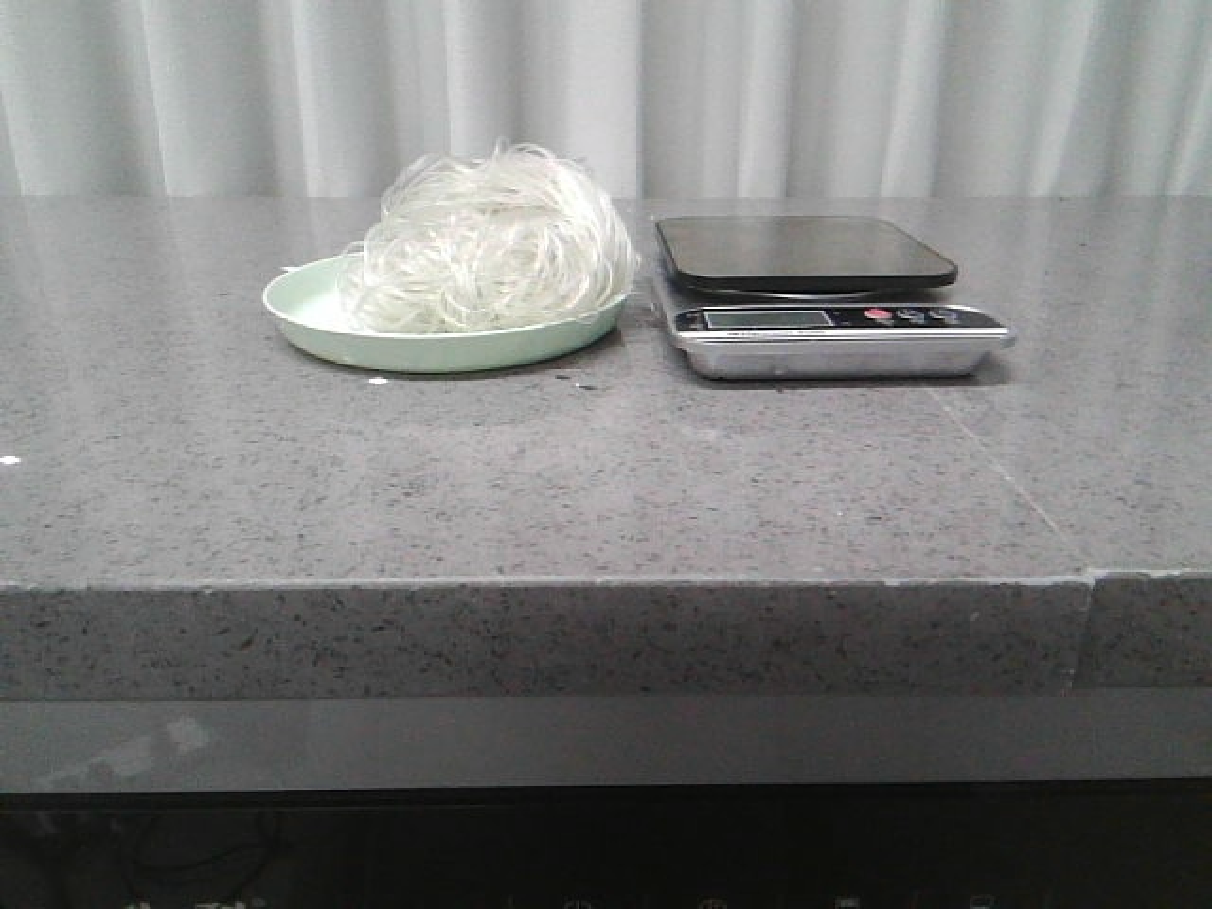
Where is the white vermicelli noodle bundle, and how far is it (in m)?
(510, 235), 0.414 m
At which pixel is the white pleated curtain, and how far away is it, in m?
(101, 99), 0.865 m
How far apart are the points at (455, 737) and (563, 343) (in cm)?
18.8
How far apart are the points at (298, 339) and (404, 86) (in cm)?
56.8
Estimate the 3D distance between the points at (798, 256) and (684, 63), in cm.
21.2
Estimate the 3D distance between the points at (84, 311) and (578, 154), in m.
0.49
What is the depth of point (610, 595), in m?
0.26
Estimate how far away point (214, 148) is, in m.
0.85
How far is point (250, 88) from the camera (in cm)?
86.9
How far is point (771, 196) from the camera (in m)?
0.85
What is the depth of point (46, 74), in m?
0.82
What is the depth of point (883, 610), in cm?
26.3
